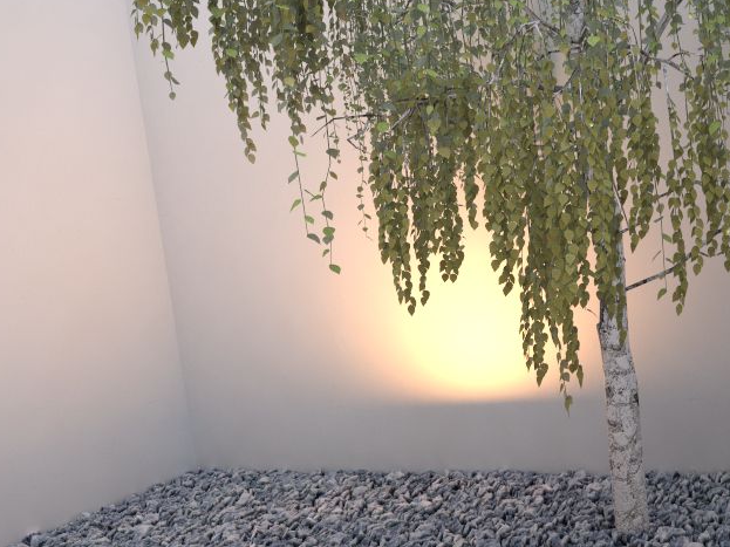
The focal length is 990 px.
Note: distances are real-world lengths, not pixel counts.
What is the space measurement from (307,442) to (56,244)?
4.11 ft

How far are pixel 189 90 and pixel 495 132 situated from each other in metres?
2.77

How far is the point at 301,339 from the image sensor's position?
14.6ft

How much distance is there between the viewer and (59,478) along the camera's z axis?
14.4 feet

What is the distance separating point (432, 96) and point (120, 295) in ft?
8.59

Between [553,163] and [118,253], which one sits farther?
[118,253]

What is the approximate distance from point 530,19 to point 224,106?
59.4 inches

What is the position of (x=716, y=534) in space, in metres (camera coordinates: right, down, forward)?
(1.04, 0.80, 2.82)

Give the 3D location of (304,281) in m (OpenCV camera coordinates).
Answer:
(-0.24, 0.04, 4.40)

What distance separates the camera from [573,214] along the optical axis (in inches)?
74.5

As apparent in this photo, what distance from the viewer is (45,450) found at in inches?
171

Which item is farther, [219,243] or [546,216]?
[219,243]

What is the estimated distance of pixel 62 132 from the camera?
4.49 meters

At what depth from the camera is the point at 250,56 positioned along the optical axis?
2622 millimetres

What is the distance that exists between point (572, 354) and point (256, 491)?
8.44 feet

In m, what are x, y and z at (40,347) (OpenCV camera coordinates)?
(-1.18, 0.29, 4.35)

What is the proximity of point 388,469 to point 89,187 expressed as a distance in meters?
1.68

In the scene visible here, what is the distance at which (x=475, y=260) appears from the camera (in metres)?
3.89

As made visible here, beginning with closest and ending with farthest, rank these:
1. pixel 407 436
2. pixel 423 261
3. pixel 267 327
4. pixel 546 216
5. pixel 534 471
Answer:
pixel 546 216, pixel 423 261, pixel 534 471, pixel 407 436, pixel 267 327

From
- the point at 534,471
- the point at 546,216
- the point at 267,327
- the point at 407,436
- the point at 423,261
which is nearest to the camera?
the point at 546,216

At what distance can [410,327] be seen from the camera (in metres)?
4.11

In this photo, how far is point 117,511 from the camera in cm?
445

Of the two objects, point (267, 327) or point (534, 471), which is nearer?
point (534, 471)
